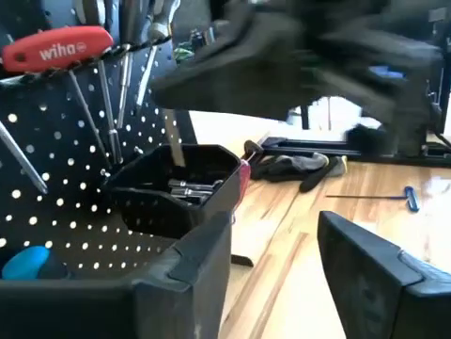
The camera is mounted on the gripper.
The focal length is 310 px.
### In the picture, is the red handle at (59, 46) further left or further right than the small black bin at (158, 215)?
Left

### vertically in the picture, does the red handle go down or up to reach the small black bin at (158, 215)?
Down

### Does the width of the red handle fall short of 1 centimeter? Yes or no?
No

